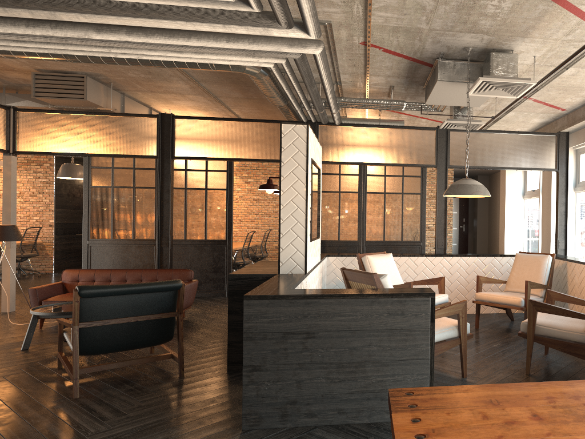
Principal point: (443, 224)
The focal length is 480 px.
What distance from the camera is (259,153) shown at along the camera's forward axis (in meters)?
6.90

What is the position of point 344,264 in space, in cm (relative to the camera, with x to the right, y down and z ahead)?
(-132, 54, 637)

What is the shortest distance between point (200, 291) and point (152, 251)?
0.99 meters

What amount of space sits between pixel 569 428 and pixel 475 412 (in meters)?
0.24

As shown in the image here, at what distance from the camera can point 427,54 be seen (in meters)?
5.15

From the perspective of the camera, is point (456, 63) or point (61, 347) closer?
point (61, 347)

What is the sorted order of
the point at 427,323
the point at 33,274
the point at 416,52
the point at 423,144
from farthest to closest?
the point at 33,274 > the point at 423,144 > the point at 416,52 > the point at 427,323

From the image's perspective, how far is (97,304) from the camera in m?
3.53

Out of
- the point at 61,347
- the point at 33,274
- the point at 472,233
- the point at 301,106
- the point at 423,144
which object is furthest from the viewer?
the point at 472,233

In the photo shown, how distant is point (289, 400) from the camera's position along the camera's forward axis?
2939 mm

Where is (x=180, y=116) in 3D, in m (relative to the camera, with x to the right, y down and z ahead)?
(-3.70, -1.52, 6.69)

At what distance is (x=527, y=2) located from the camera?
3.90 m

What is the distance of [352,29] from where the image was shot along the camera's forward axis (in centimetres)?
451

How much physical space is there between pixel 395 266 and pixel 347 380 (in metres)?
2.82

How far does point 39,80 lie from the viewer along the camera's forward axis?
5.87 metres

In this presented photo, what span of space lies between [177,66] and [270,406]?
3.49 m

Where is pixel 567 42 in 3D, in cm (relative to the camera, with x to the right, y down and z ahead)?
(124, -182, 477)

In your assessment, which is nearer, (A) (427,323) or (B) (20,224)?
(A) (427,323)

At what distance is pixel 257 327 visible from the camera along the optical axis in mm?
2904

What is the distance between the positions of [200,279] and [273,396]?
5.65 meters

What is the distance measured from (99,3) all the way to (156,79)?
332cm

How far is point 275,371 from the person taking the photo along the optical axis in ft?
9.59

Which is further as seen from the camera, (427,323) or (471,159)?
(471,159)
